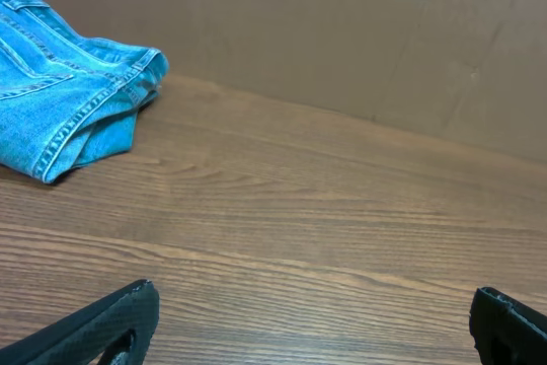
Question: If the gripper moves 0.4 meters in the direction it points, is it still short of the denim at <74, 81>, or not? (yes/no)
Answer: no

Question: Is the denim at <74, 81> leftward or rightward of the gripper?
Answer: I'm going with left.

